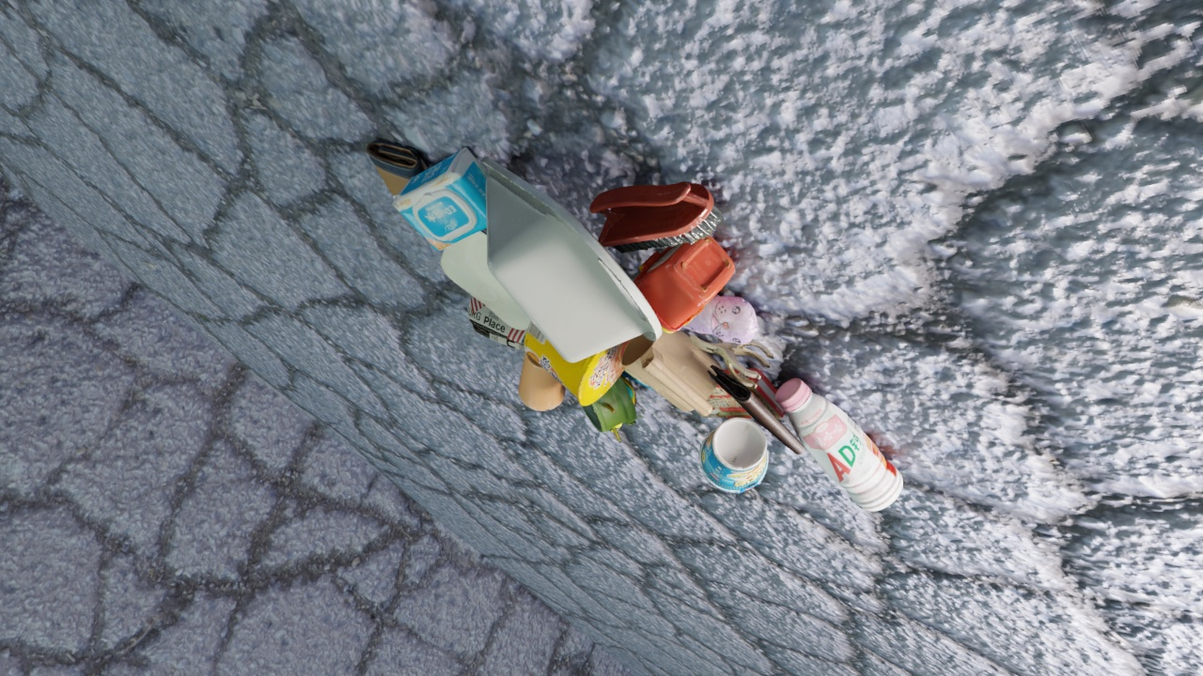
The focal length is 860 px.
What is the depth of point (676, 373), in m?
1.040
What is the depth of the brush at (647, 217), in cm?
88.0
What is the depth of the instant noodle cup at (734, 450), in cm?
116.1
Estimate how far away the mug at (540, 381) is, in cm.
136.8
